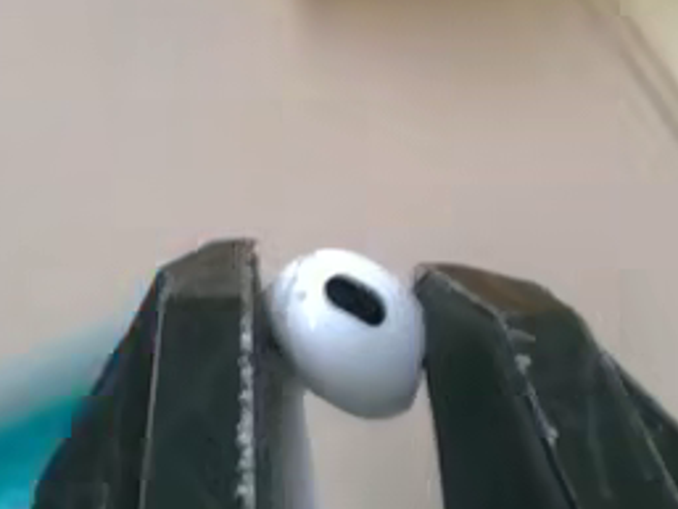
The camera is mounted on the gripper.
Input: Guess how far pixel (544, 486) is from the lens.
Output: Close to 0.068 m.
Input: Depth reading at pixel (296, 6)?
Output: Roughly 0.279 m from the viewpoint.
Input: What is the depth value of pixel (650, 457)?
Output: Approximately 0.070 m.
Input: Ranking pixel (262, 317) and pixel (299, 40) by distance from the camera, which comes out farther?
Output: I'd go with pixel (299, 40).
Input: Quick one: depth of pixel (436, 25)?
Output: I'd estimate 0.287 m.
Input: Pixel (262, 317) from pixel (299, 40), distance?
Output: approx 0.197 m
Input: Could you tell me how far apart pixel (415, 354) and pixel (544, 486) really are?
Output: About 0.029 m.
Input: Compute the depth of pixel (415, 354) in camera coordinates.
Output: I'd say 0.096 m.
